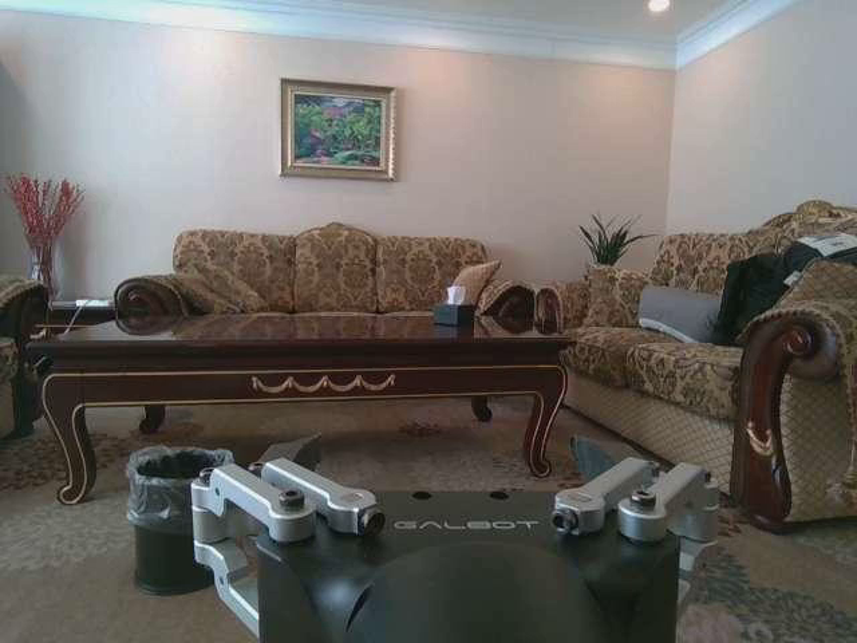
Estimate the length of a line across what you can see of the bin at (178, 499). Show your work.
Physical size ≈ 33.8 cm
Endpoints: (175, 594), (180, 448)
Size in the image = √((180 - 175)² + (594 - 448)²) = 146 px
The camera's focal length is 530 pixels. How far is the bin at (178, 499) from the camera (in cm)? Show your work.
Distance from the camera = focal length · physical size / size in the image = 530 · 33.8 / 146 = 122.7 cm
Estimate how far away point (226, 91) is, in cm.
347.1
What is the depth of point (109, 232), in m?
3.418
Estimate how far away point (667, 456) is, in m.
1.917
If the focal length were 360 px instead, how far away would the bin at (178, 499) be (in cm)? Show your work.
Distance from the camera = focal length · physical size / size in the image = 360 · 33.8 / 146 = 83.3 cm
